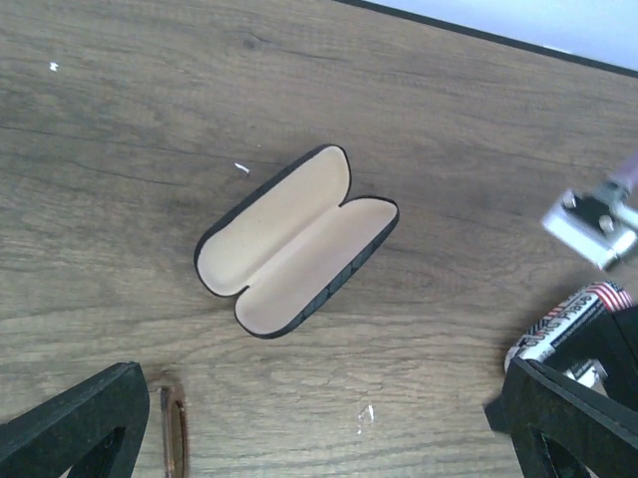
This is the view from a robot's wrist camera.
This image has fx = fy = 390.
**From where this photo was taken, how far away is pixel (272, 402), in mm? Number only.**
293

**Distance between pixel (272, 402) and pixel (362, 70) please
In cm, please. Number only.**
34.7

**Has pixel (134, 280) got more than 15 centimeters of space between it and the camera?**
Yes

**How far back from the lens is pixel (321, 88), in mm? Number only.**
404

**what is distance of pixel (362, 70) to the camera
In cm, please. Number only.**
42.7

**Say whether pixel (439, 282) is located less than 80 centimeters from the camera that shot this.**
Yes

